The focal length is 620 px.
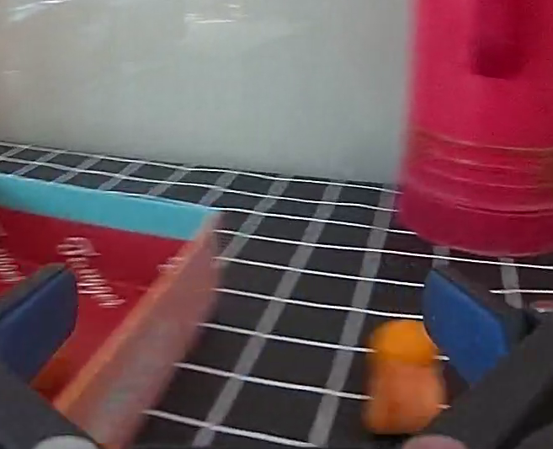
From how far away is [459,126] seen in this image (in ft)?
1.311

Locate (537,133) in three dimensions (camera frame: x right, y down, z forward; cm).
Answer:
(17.1, -5.5, 38.2)

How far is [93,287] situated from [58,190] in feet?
0.200

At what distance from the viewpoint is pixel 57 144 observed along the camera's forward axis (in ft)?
2.081

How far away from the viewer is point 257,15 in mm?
538

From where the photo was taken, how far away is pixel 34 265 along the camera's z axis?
1.223 feet

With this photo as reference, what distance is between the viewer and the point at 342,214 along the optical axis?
18.75 inches

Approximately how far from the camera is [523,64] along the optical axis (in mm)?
363

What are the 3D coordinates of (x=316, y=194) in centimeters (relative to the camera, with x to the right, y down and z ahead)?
(3.3, -2.5, 51.4)

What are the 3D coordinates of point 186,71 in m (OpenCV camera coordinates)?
(-0.085, -0.143, 0.573)

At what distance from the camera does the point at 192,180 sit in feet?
1.749

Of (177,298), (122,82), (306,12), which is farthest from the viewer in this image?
(122,82)

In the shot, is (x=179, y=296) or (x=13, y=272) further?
(x=13, y=272)

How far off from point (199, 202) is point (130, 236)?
0.144 m

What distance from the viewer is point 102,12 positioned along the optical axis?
0.571 metres

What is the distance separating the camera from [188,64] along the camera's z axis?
570 millimetres

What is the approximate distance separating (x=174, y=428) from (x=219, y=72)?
0.382 m

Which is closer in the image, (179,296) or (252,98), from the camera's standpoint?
(179,296)

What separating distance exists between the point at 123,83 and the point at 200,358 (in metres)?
0.367

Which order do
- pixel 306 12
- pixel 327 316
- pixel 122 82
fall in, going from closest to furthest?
1. pixel 327 316
2. pixel 306 12
3. pixel 122 82

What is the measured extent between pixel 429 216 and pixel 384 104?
0.146 m

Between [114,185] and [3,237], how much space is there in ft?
0.509
